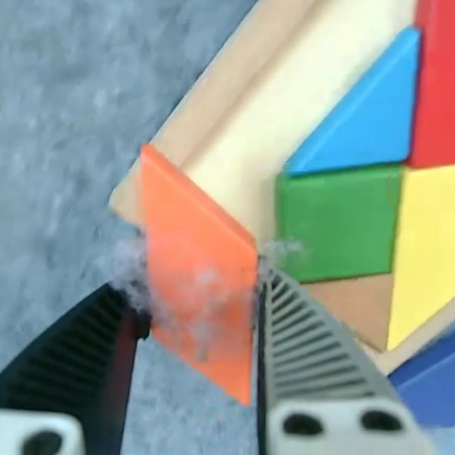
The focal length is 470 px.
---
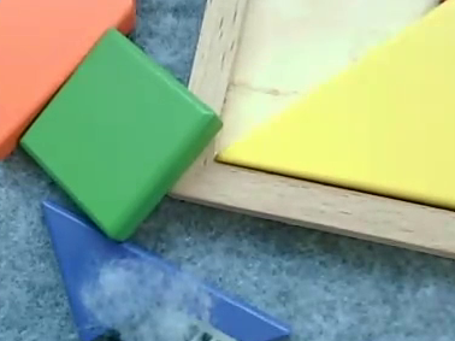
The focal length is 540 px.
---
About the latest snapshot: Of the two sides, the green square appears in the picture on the left.
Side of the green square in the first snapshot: right.
